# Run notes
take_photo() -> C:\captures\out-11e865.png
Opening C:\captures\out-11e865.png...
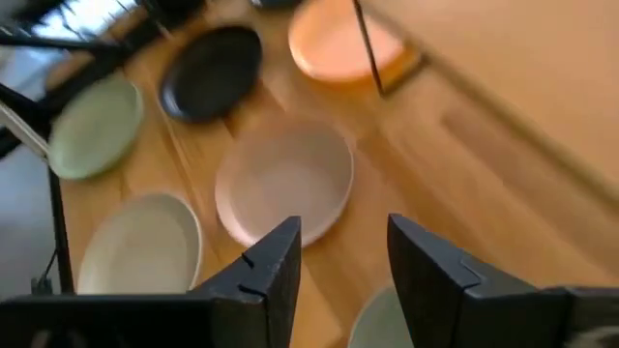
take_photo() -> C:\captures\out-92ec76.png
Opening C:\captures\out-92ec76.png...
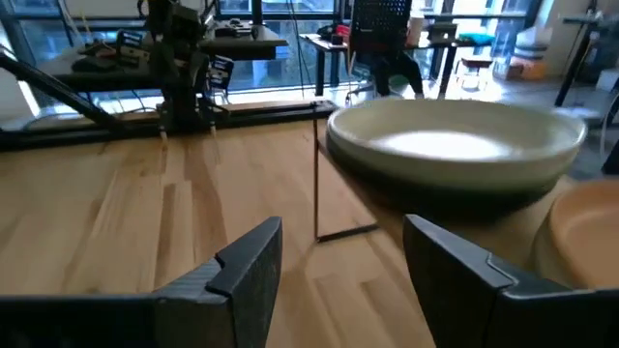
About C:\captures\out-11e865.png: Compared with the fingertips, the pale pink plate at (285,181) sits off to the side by 5.0 centimetres left.
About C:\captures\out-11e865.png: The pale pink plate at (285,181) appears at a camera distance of 41.1 centimetres.
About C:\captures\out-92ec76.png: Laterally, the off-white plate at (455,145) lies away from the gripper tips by 12.5 centimetres right.
